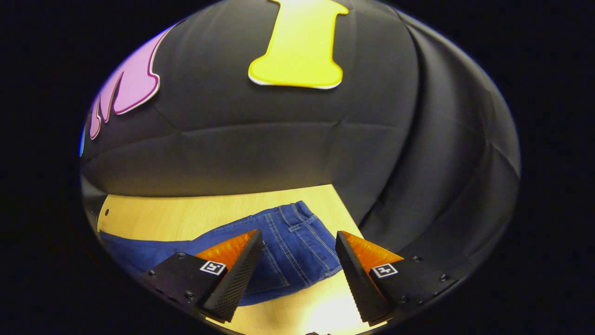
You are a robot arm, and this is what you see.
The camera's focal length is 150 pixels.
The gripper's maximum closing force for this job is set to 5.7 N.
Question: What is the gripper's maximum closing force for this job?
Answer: The maximum closing force is 5.7 N.

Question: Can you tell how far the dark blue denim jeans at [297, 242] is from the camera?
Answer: 0.221 meters.

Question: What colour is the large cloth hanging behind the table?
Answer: The large cloth behind the table is black.

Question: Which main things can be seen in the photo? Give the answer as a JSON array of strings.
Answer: ["denim garment", "wooden table", "gripper fingers", "hanging cloth", "letter-shaped decorations"]

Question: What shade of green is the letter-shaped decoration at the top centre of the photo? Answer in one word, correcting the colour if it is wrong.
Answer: Yellow

